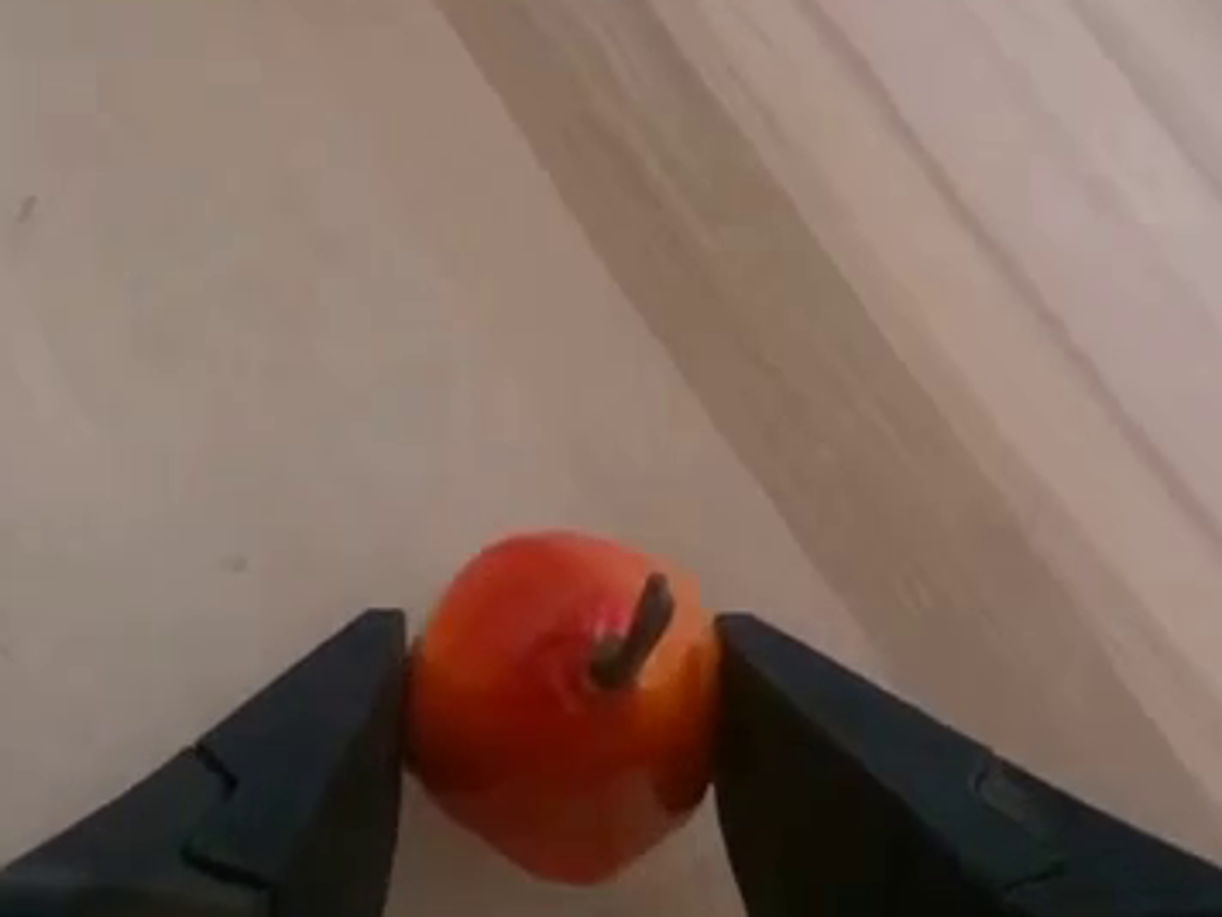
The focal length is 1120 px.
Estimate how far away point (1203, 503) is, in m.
0.14
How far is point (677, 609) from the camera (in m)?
0.10
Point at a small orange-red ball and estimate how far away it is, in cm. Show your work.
Pixel: (561, 709)
Edges: (543, 877), (578, 535)
Apparent span = √((578 − 543)² + (877 − 535)²) = 344 px
Real span ≈ 3.0 cm
Distance from the camera = focal length × real span ÷ apparent span = 1120 × 3.0 ÷ 344 = 9.8 cm
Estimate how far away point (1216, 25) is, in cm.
16.8
